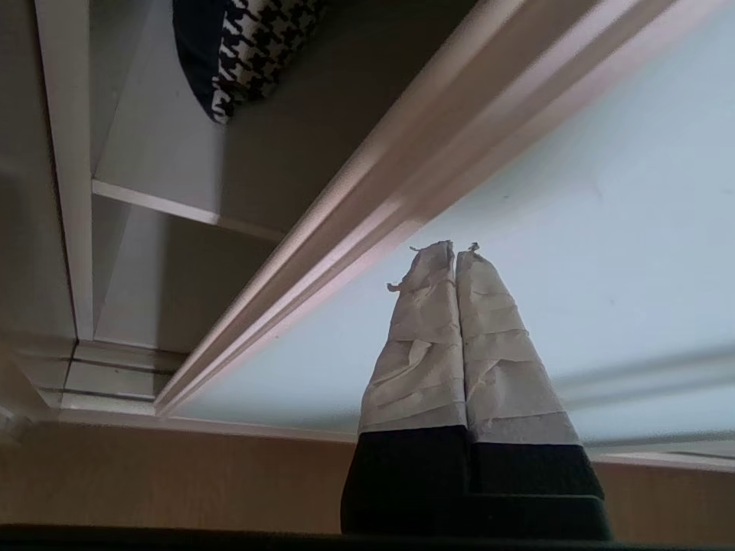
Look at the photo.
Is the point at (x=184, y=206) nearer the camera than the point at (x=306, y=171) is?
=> yes
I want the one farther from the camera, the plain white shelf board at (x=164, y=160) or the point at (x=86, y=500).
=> Seen from the camera, of the plain white shelf board at (x=164, y=160) and the point at (x=86, y=500) the further one is the point at (x=86, y=500).
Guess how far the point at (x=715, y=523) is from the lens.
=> The point at (x=715, y=523) is at a depth of 123.4 centimeters.
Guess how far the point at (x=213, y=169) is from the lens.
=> The photo places the point at (x=213, y=169) at a depth of 38.0 centimeters.
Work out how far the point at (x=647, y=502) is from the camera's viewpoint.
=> The point at (x=647, y=502) lies at roughly 116.5 centimeters from the camera.
